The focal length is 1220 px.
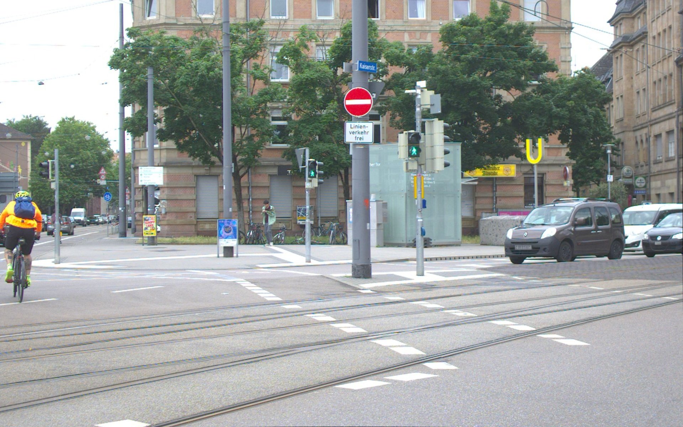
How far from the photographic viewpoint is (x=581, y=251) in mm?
33575

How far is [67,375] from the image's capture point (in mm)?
10555

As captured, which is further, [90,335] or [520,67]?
[520,67]

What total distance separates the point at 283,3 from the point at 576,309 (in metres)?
55.2

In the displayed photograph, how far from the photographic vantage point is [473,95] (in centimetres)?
5808

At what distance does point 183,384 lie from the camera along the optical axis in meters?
9.85

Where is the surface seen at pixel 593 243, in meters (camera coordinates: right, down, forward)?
(7.09, 0.96, 34.00)

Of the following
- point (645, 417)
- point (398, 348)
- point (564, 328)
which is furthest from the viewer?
point (564, 328)

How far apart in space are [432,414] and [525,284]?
1530 cm

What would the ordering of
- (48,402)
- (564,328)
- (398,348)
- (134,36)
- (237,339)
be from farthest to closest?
(134,36), (564,328), (237,339), (398,348), (48,402)

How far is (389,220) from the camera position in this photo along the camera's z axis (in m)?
47.6

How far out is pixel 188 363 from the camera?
448 inches

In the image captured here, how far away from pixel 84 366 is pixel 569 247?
23.7 metres

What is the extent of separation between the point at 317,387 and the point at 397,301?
31.0 feet

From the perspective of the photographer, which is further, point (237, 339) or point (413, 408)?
point (237, 339)

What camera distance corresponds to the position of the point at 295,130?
231ft

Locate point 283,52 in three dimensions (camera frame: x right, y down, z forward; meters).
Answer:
(-3.10, -8.65, 67.75)

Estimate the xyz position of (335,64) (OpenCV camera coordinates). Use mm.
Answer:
(-188, -6807, 57773)

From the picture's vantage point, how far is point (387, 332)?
14239 mm

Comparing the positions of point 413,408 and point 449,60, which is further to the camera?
point 449,60

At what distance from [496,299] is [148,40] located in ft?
130

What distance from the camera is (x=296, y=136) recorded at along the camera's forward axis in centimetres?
6148

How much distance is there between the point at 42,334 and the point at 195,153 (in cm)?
5255
